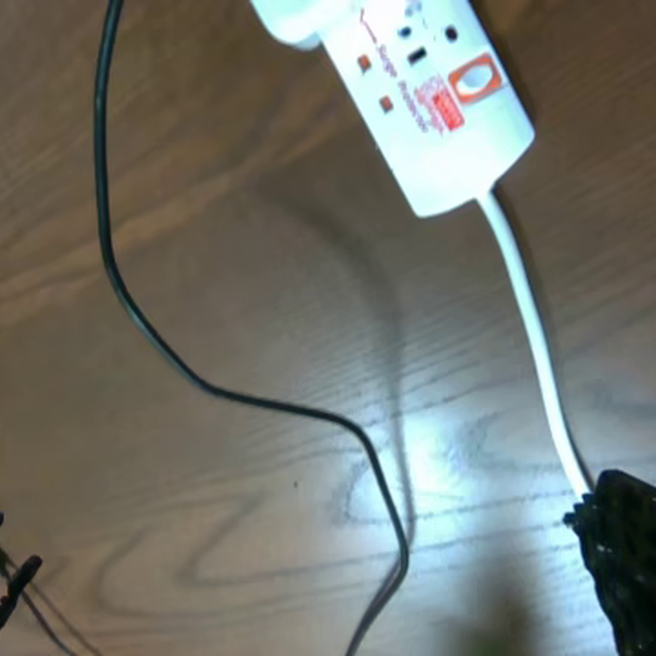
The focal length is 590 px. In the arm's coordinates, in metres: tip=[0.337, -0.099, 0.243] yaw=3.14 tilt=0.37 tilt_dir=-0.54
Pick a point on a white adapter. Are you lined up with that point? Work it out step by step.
White adapter: pixel (409, 46)
Spot straight below the gripper: (418, 284)
Offset right in the image ≈ -0.008 m
Offset up in the image ≈ 0.120 m
Image right, in the arm's axes = (cos(yaw), sin(yaw)) = (cos(3.14), sin(3.14)) = (-1.000, 0.002)
Image up, in the arm's axes = (-sin(yaw), cos(yaw)) = (-0.002, -1.000)
Move = offset right × image right + offset up × image up = -0.008 × (-1.000, 0.002) + 0.120 × (-0.002, -1.000) = (0.008, -0.120) m
Goal = tip + move = (0.337, -0.099) + (0.008, -0.120) = (0.345, -0.219) m
Distance to move = √(0.008² + (-0.120)²) = 0.120 m
Lined up (within 0.02 m)? 0.120 ≥ 0.02, so no
